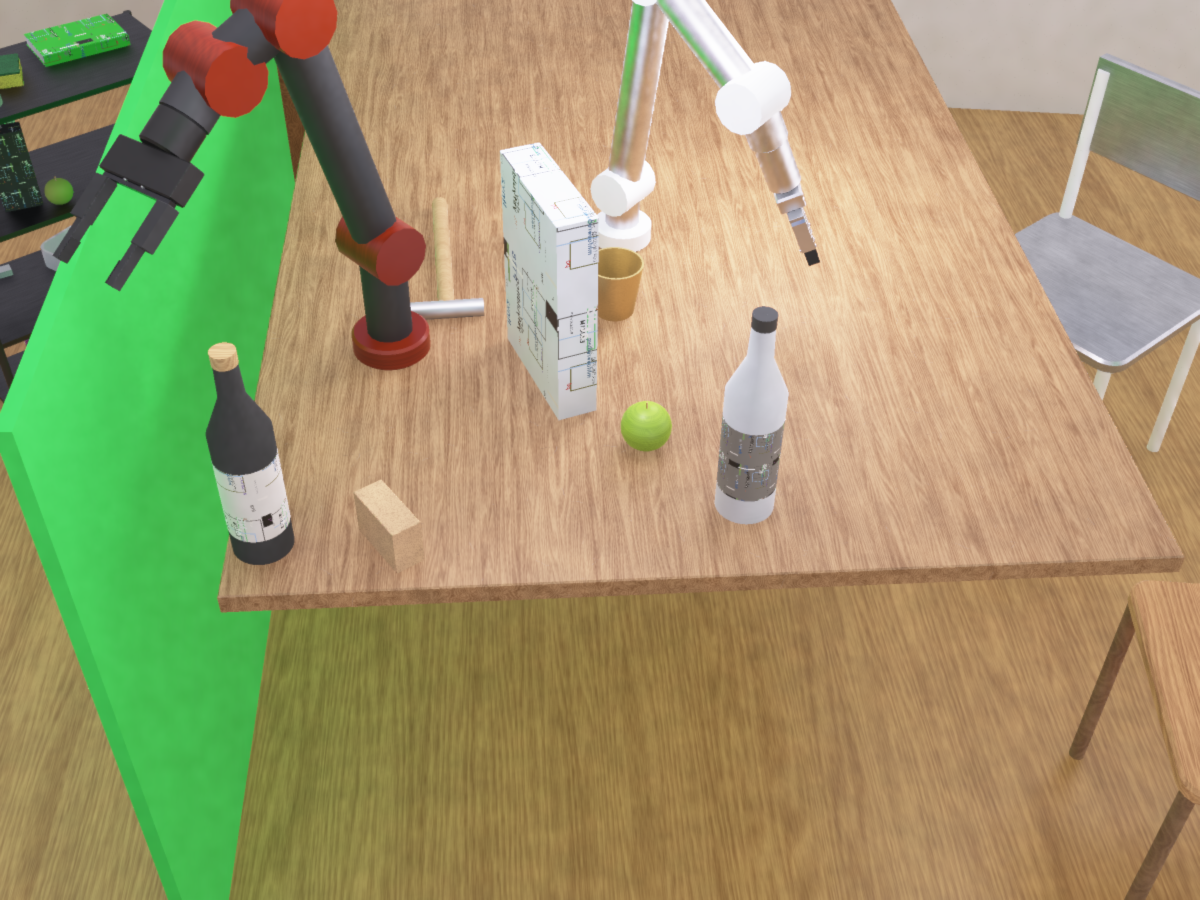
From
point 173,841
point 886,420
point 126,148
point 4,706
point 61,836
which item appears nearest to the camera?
point 126,148

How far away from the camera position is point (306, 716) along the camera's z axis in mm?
2669

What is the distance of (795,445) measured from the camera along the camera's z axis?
1.860 meters

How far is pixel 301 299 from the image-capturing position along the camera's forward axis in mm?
2098

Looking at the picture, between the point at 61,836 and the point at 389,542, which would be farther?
the point at 61,836

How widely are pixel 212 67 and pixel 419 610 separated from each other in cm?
152.3

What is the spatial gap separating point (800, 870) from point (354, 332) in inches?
48.73

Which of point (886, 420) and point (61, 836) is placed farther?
point (61, 836)

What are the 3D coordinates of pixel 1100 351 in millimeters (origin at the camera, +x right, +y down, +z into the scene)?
(1018, -200, 2805)

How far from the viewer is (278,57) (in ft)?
5.305

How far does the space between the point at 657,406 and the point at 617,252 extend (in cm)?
34.1

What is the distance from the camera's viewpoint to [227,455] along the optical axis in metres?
1.566

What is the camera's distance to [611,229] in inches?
86.15

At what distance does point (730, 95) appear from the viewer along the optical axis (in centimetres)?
179.3

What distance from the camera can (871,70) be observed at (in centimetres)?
268.3

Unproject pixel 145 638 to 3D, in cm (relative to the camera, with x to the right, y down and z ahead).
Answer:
(-63.3, 26.2, 191.9)

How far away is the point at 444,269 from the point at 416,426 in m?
0.340
